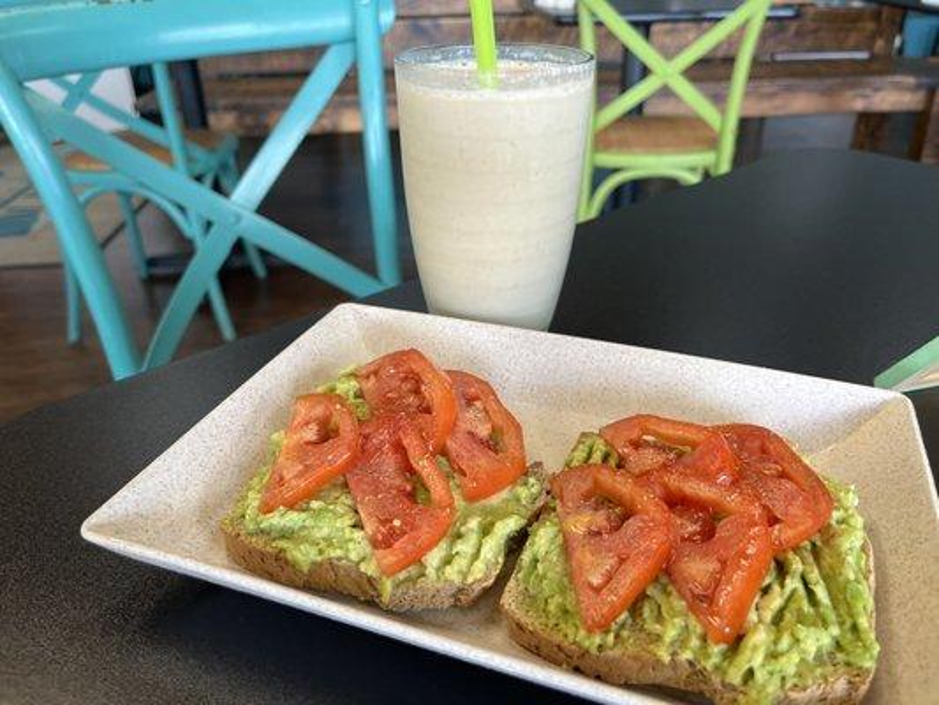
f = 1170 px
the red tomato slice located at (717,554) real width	3.5 cm
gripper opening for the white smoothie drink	7.9 cm
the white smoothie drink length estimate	12.6 cm
